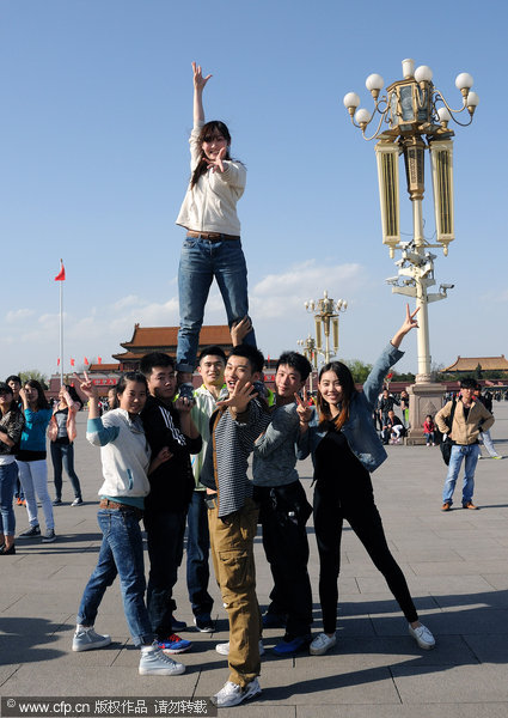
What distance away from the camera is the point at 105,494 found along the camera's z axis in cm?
353

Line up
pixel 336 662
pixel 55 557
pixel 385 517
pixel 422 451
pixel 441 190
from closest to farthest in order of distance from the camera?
pixel 336 662
pixel 55 557
pixel 385 517
pixel 422 451
pixel 441 190

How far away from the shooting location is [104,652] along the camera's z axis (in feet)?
11.8

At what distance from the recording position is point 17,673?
331 centimetres

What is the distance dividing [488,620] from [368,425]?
1508 mm

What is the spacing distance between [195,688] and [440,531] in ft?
14.2

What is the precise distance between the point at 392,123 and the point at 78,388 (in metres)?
17.4

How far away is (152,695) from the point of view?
9.97 ft

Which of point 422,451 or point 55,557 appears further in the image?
point 422,451

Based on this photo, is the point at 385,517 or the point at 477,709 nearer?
the point at 477,709

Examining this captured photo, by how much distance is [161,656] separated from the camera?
131 inches

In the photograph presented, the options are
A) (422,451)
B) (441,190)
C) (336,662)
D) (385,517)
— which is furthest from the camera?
(441,190)

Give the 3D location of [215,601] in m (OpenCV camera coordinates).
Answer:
(-0.28, 1.77, 4.65)

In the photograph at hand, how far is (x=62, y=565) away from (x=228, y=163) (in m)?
3.83

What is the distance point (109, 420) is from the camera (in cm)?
350

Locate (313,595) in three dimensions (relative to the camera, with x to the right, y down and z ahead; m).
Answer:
(0.46, 1.81, 4.88)

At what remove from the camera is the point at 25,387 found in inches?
270

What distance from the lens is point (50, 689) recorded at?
311cm

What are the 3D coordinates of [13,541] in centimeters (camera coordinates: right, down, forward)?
(-237, 180, 626)

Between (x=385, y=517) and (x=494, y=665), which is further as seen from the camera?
(x=385, y=517)

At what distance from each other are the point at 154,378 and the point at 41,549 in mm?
3528

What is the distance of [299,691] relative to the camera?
310cm

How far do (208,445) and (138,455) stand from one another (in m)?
0.41
